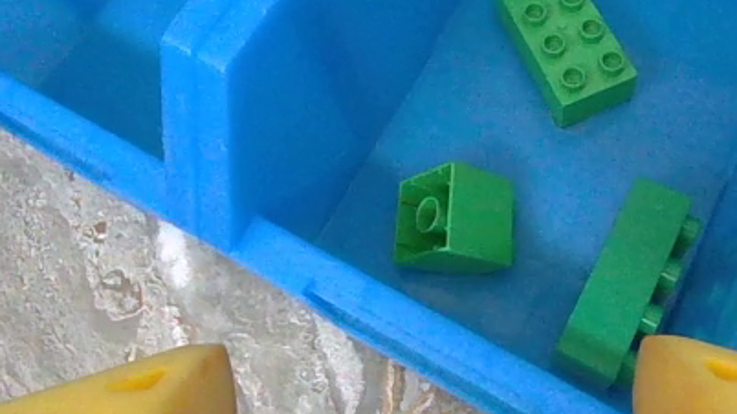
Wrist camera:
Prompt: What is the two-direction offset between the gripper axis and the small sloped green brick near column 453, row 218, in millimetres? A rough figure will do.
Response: right by 8 / down by 63

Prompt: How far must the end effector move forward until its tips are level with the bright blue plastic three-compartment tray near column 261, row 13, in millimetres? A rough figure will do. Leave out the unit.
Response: 110

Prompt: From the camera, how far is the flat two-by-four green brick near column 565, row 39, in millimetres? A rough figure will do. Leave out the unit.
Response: 276

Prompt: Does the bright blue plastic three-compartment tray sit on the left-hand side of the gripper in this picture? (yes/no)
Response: yes

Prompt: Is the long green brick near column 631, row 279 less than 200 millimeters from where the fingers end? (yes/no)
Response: yes

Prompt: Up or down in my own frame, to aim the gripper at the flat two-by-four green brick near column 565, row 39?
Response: down

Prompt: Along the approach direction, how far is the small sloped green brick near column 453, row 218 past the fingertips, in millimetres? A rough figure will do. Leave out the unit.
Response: 129

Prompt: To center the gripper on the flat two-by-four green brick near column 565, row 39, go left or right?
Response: right

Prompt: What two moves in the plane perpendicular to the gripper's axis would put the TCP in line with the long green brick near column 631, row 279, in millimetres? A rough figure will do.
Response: right by 62 / down by 70

